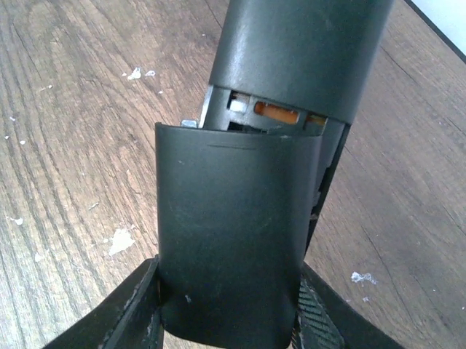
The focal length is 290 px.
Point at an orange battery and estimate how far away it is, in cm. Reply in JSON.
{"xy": [276, 110], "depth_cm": 7.3}
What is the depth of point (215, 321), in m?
0.077
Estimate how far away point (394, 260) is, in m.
0.243
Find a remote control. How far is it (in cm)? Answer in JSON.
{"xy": [291, 51], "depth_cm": 6.9}
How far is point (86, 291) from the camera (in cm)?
20.3
